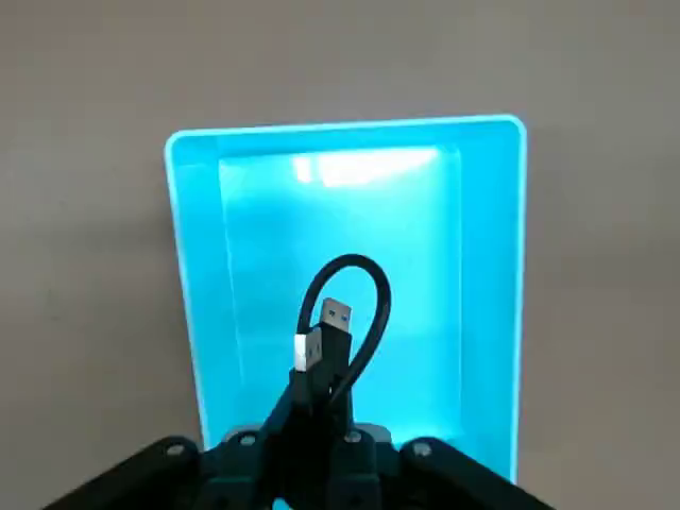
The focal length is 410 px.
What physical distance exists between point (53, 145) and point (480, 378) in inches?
16.72

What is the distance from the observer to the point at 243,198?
368mm

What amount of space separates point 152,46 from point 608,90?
400 mm

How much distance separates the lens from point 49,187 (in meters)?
0.357

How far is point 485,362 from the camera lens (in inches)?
14.04

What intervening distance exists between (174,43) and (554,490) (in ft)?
1.901

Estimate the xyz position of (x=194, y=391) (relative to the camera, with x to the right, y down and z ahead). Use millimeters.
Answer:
(-143, 132, 401)

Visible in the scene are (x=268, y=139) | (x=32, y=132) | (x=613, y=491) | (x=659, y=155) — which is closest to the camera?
(x=268, y=139)

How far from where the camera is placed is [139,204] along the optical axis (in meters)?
0.364

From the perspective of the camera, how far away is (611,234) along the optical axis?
39.3 centimetres

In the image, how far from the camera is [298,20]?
1.125 ft

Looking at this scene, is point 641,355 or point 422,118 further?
point 641,355

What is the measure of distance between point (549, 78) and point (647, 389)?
0.333m

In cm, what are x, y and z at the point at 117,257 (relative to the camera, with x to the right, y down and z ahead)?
(-20.3, 0.1, 37.2)

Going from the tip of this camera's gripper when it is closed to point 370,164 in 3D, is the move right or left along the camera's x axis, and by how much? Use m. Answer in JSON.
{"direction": "right", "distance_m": 0.034}

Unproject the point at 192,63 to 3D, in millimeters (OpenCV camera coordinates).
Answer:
(-125, -163, 344)

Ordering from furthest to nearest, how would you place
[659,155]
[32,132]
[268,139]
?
[659,155]
[32,132]
[268,139]

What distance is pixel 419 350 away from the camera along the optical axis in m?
0.405

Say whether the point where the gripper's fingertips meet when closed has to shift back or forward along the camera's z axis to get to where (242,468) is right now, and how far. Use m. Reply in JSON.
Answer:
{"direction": "back", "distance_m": 0.059}

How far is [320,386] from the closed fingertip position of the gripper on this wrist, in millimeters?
18

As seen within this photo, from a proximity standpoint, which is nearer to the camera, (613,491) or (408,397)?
(408,397)

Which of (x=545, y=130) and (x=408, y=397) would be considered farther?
(x=408, y=397)

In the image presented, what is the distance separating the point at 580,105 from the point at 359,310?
275 mm

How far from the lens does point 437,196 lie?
1.241 ft

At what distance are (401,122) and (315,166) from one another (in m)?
0.118

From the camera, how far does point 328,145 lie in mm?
329

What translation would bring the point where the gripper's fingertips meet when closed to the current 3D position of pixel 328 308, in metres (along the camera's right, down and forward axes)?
(0.004, -0.034, 0.010)
